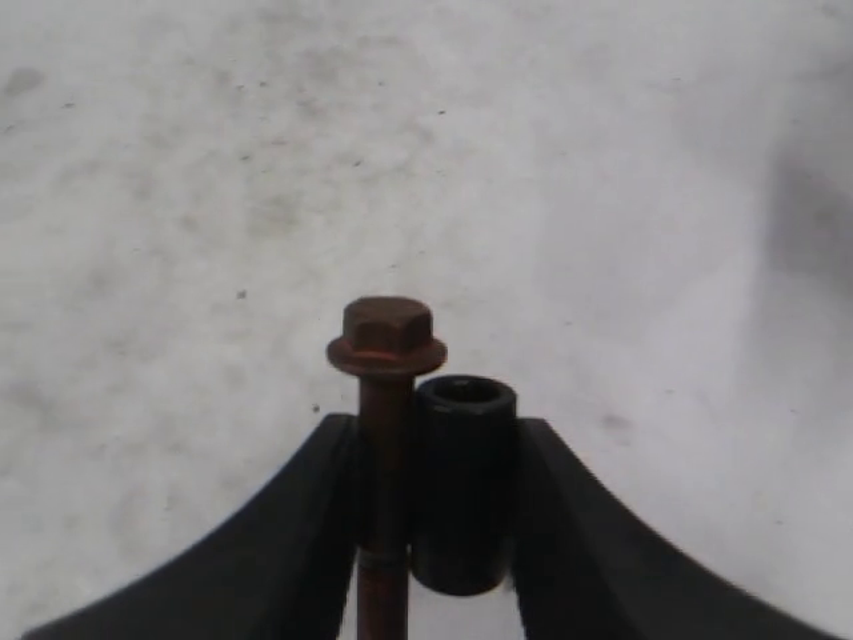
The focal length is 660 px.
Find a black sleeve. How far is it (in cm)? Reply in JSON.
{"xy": [463, 482], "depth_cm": 10.9}
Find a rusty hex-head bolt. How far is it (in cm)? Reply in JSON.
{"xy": [388, 340], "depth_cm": 10.8}
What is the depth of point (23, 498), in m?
0.19
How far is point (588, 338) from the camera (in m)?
0.22
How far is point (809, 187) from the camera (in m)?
0.25
